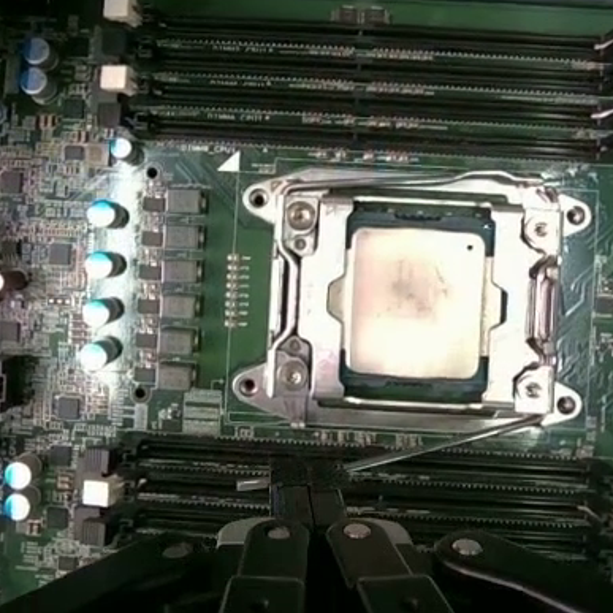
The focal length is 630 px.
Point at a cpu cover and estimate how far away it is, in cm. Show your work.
Position in the image: (303, 314)
Endpoints: (271, 298), (556, 303)
Size in the image = sqrt((556 - 271)^2 + (303 - 298)^2) = 285 px
Actual size ≈ 8.2 cm
Depth = focal length * actual size / size in the image = 630 * 8.2 / 285 = 18.1 cm
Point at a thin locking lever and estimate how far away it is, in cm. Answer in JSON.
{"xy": [453, 442], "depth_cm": 18.4}
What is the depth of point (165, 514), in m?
0.183
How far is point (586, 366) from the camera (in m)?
0.185
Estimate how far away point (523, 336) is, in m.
0.179
